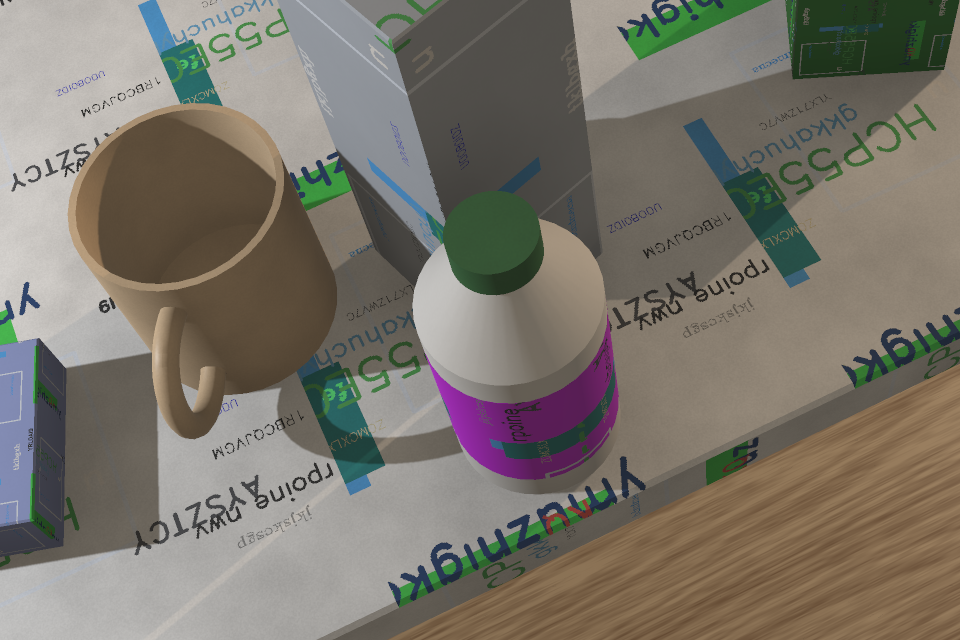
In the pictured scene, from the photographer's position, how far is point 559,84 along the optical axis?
1.597 feet

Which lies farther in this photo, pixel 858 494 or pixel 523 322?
pixel 858 494

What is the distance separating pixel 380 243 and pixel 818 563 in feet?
3.155

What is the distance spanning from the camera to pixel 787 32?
2.083 ft

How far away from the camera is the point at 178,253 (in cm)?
61.9

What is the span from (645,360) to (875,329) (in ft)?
0.293

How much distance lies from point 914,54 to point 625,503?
0.743ft

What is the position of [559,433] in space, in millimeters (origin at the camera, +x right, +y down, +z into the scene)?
(28, 39, 505)

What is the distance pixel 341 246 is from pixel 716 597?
36.34 inches

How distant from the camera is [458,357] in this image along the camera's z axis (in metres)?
0.467

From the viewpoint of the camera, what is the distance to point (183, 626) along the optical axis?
54.4 centimetres

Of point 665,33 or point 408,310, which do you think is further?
point 665,33

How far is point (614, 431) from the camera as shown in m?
0.548

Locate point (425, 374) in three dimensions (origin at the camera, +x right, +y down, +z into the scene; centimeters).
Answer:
(-2.2, 2.2, 58.0)

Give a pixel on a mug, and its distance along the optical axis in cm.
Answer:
(189, 224), 61.1 cm

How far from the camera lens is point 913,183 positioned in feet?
1.937

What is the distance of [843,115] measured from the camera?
0.611m

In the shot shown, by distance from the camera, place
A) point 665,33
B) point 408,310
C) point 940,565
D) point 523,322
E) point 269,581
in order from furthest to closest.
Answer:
1. point 940,565
2. point 665,33
3. point 408,310
4. point 269,581
5. point 523,322
